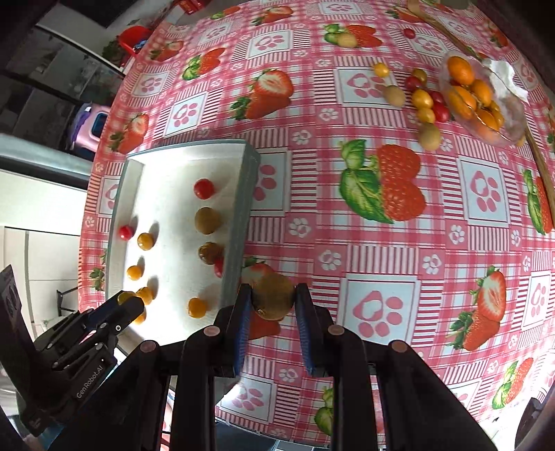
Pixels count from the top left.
Question: Moving sideways at a steady speed, the tray located at column 156, row 199 would exit the picture slowest by heading which way, left or right?
Answer: right

Question: Going sideways from the left border of the picture to the brownish round fruit located at column 207, row 218, would the path cross the tan round fruit located at column 394, row 94's horizontal position?
Answer: no

Question: If your gaze crosses the photo side to side and lands on the tan round fruit located at column 394, row 94 later than the brownish round fruit located at column 207, row 218, which edge is it heading toward, right or left?
Answer: right

